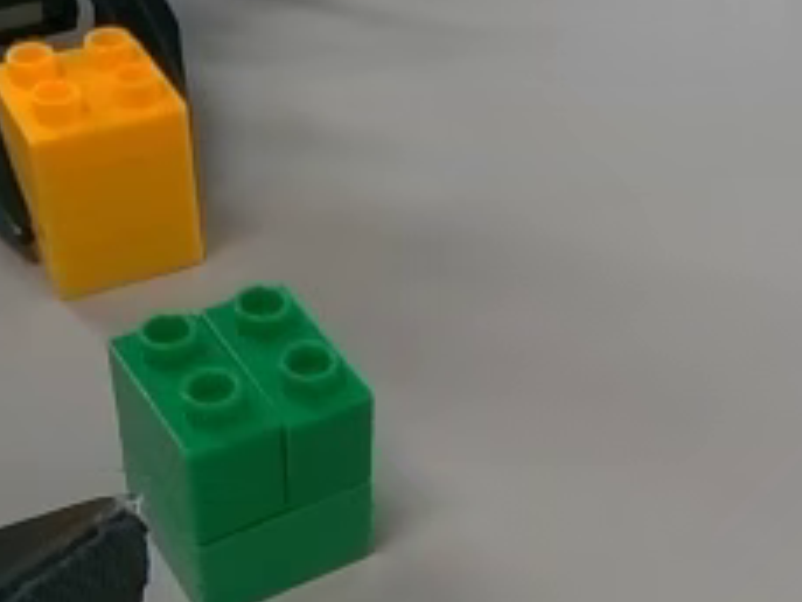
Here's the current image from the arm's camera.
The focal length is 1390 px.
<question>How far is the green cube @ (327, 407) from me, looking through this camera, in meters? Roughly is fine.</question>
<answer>0.21 m</answer>
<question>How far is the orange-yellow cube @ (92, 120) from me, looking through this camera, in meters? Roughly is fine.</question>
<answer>0.26 m</answer>
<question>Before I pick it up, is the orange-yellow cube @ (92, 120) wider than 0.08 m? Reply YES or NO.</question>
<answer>NO</answer>
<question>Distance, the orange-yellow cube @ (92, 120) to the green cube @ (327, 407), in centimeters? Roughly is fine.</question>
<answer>9 cm</answer>
